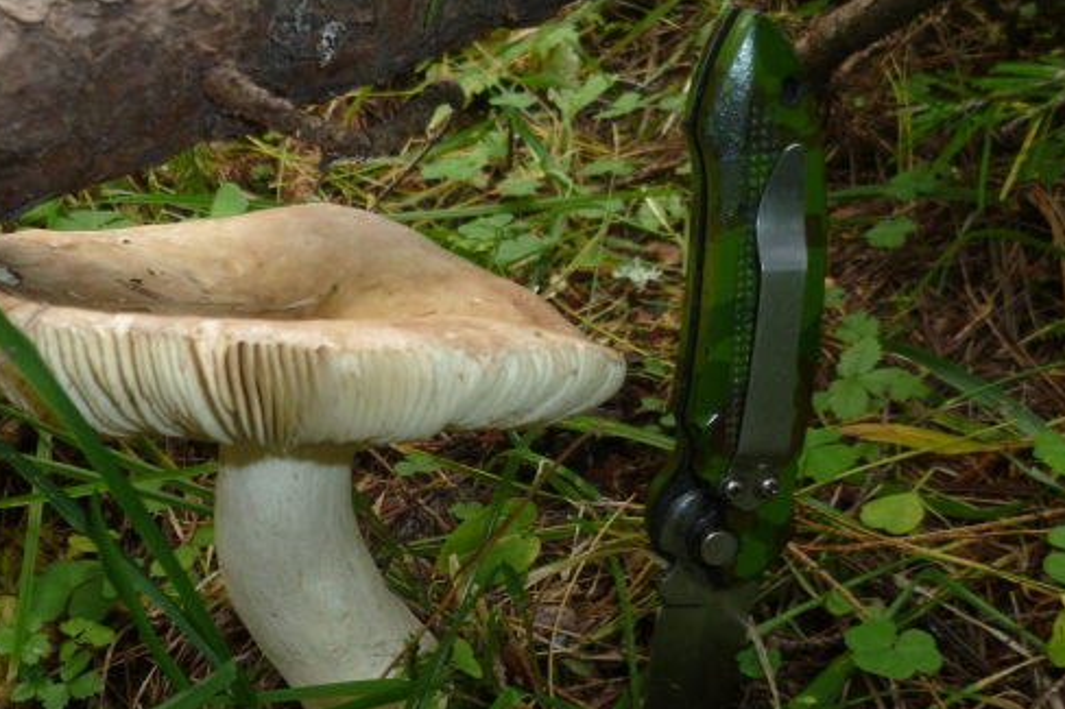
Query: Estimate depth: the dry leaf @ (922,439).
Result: Looks like 301 mm.
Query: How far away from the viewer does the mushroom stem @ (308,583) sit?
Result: About 258 mm.
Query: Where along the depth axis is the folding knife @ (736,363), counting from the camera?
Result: Approximately 231 mm.
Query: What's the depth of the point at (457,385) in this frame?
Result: Depth: 202 mm.
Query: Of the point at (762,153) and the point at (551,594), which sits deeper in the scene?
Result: The point at (551,594) is the farther one.
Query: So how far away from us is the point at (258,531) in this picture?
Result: Around 254 mm.
